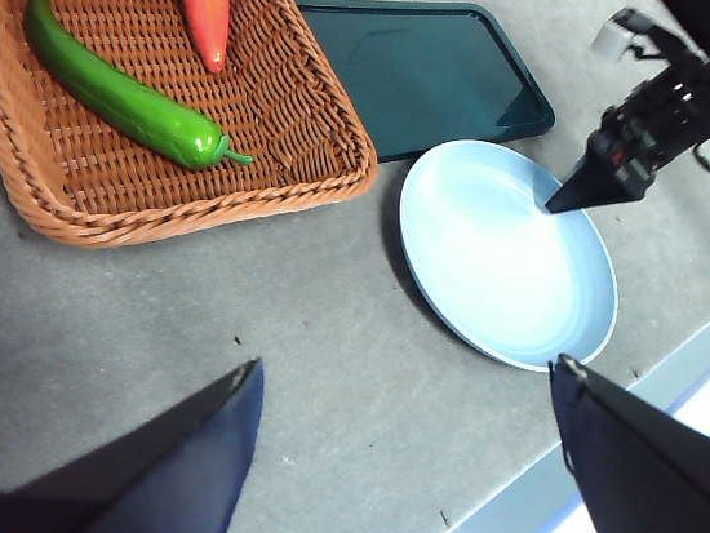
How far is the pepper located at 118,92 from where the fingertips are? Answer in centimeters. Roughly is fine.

28 centimeters

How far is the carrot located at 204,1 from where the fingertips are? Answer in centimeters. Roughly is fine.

35 centimeters

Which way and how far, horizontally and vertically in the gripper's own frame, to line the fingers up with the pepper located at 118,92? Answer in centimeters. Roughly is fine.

left by 16 centimeters, up by 4 centimeters

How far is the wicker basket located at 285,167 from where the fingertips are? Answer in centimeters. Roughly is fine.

28 centimeters

